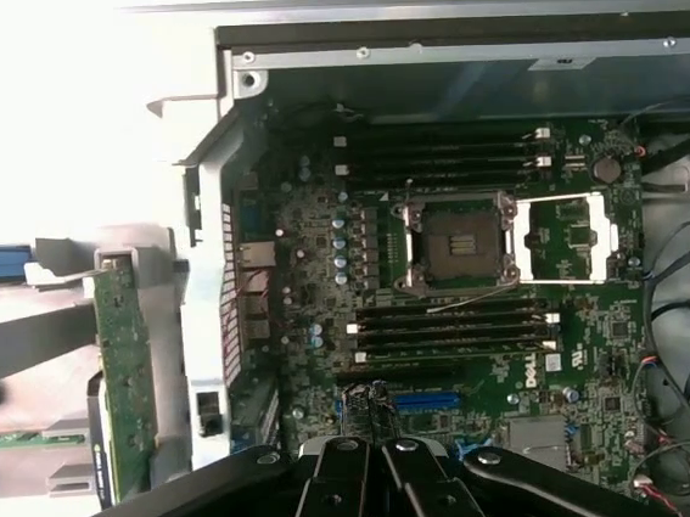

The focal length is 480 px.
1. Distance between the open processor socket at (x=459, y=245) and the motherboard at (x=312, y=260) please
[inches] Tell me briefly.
The distance is about 4.4 inches.
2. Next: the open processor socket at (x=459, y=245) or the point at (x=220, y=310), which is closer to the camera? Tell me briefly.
The point at (x=220, y=310) is closer.
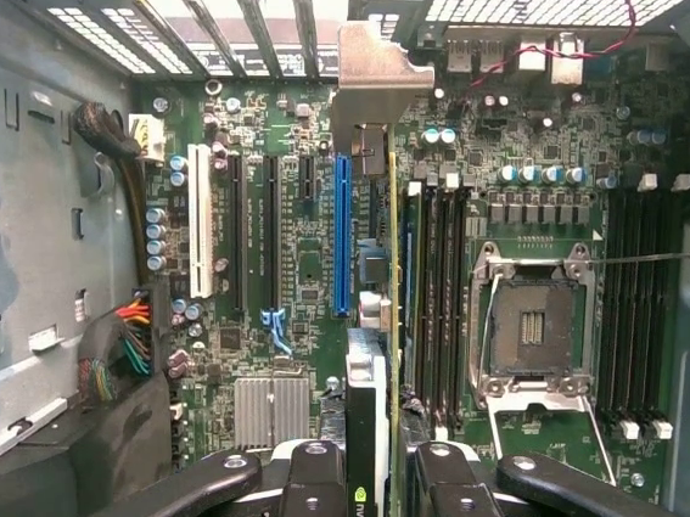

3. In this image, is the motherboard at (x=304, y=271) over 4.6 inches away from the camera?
yes
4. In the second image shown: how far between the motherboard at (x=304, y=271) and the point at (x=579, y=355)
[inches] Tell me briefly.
They're about 7.0 inches apart.
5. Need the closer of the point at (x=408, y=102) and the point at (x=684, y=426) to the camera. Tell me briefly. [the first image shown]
The point at (x=408, y=102) is in front.
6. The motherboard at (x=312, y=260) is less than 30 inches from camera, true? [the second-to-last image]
yes
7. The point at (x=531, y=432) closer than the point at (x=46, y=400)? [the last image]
no
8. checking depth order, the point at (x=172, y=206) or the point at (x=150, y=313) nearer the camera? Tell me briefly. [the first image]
The point at (x=172, y=206) is the nearer one.
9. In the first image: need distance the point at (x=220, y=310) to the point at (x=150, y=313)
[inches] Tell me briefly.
I'd say 7.5 inches.
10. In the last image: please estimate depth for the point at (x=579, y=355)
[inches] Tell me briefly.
Depth: 11.5 inches.
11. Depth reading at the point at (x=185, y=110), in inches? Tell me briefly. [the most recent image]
Estimated at 10.9 inches.
